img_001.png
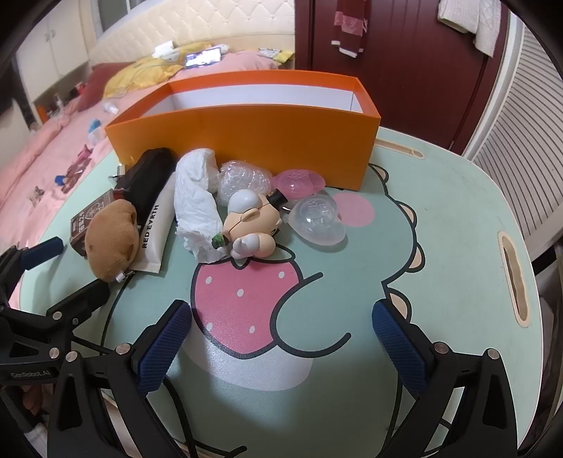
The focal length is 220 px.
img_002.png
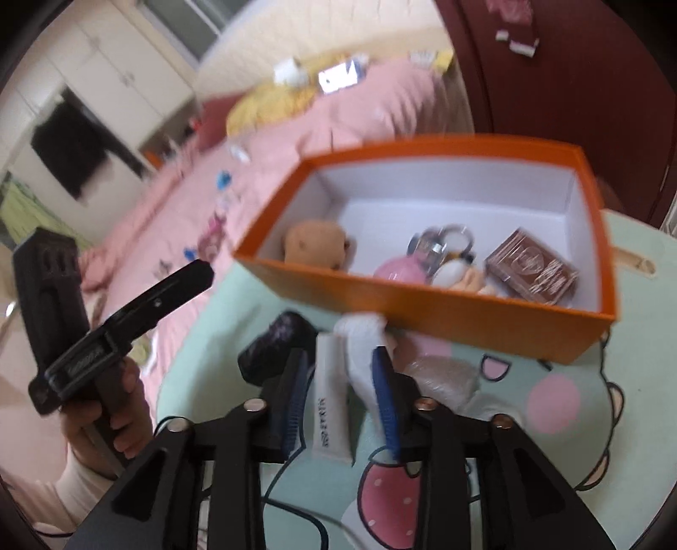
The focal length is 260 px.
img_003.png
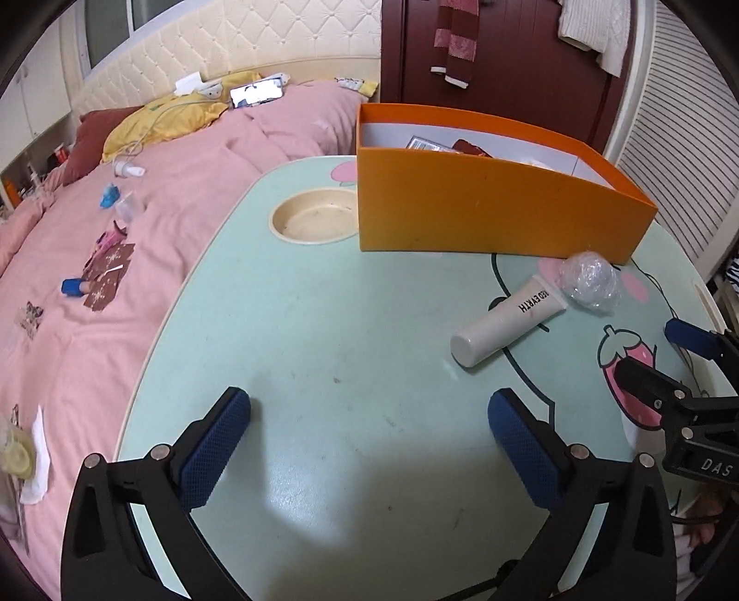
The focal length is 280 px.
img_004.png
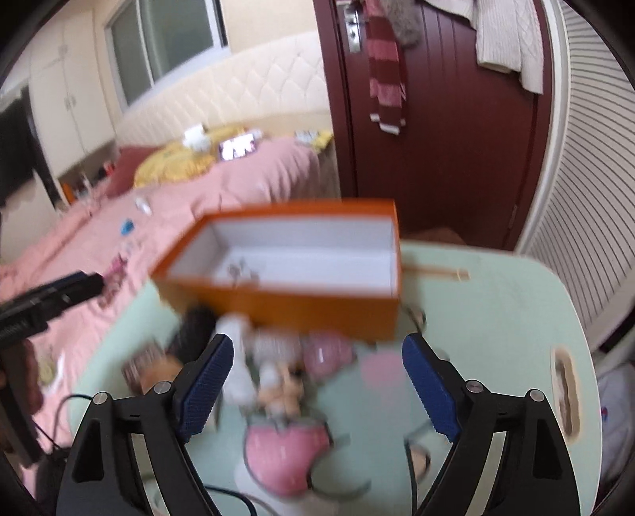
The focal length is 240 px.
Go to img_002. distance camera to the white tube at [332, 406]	0.148 m
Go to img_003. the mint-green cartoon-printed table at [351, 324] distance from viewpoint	0.141 m
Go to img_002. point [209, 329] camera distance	0.268 m
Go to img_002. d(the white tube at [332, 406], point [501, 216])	0.190 m
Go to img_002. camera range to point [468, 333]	0.126 m
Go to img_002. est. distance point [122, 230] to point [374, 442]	1.620 m
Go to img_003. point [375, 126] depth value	0.210 m
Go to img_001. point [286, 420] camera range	0.080 m
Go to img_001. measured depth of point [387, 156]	0.203 m
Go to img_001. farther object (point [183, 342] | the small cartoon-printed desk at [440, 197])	the small cartoon-printed desk at [440, 197]
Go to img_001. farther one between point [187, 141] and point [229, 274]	point [187, 141]
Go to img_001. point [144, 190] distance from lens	0.134 m
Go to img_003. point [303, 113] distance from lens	0.485 m
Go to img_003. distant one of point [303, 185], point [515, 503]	point [303, 185]
